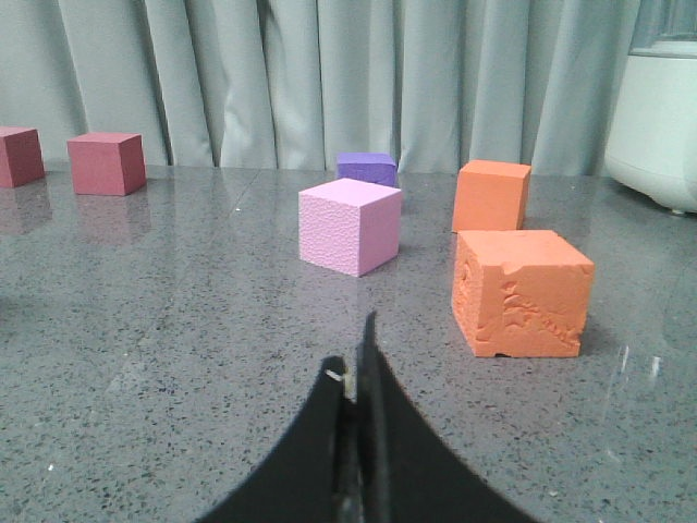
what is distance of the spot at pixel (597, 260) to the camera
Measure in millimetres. 470 mm
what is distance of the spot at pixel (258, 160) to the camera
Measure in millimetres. 765 mm
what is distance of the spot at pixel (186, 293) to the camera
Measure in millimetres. 390 mm
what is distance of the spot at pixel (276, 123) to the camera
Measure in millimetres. 760 mm
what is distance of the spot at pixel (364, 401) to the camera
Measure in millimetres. 93 mm
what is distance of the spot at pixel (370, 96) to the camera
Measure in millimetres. 736 mm
